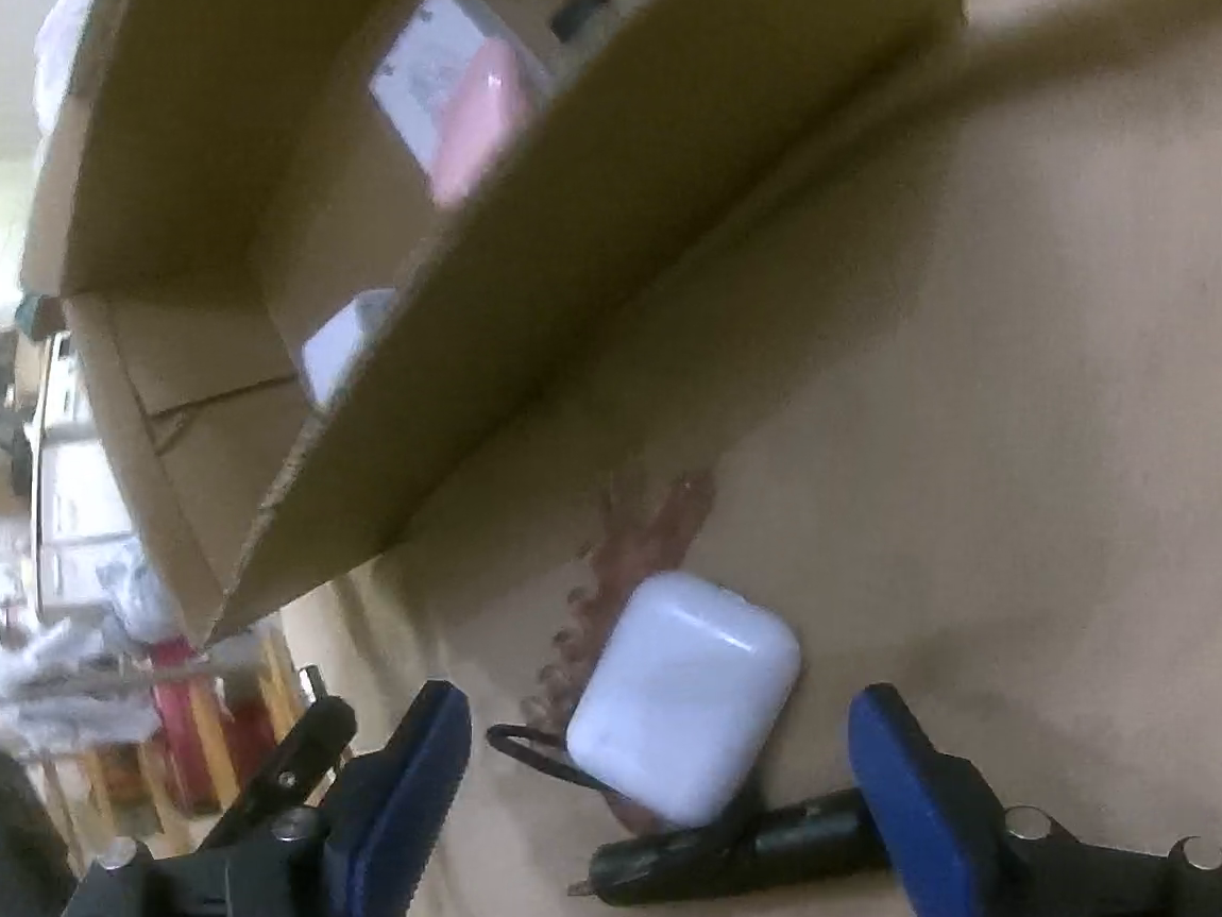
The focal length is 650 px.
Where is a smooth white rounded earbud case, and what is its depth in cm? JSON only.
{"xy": [697, 668], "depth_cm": 13.4}
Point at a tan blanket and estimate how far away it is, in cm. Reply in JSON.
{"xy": [1092, 400], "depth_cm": 9.2}
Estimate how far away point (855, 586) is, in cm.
12.3
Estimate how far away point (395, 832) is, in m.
0.074
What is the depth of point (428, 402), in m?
0.131
